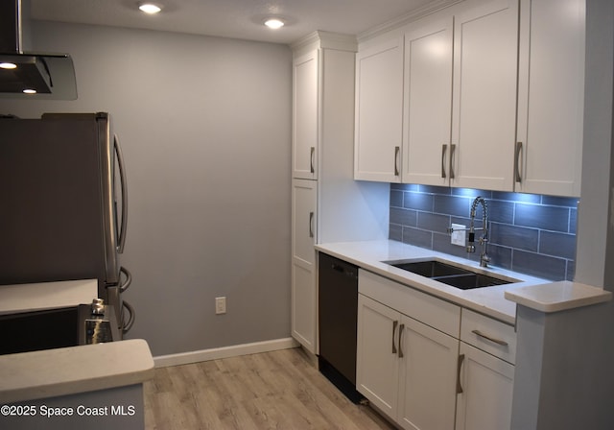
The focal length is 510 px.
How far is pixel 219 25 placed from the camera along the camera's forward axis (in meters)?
3.21

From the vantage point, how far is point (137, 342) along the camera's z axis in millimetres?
1400

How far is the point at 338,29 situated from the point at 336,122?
0.58m

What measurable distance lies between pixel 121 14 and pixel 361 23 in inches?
55.5

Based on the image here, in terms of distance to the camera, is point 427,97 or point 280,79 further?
point 280,79

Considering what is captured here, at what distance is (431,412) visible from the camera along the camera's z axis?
2354mm

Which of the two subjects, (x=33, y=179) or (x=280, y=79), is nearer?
(x=33, y=179)

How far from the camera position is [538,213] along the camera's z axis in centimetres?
246

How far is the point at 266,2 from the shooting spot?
2727 mm

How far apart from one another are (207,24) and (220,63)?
39cm

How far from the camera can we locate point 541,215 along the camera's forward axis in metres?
2.45

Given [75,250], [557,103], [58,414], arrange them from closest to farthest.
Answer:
1. [58,414]
2. [557,103]
3. [75,250]

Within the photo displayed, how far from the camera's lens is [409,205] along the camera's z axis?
3.45 meters

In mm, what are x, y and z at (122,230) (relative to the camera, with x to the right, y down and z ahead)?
(-979, 84, 2729)

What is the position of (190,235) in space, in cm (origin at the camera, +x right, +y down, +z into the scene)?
(-81, 14, 358)

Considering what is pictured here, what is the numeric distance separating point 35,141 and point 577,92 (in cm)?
228

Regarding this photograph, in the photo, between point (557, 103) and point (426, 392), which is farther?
point (426, 392)

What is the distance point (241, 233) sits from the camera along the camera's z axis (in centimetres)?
373

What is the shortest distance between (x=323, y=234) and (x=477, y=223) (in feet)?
3.42

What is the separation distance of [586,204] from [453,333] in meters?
0.76

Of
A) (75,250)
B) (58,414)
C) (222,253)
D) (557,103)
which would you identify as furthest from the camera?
(222,253)

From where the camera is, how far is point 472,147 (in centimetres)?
246

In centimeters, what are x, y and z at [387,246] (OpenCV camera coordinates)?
(53, 21, 341)
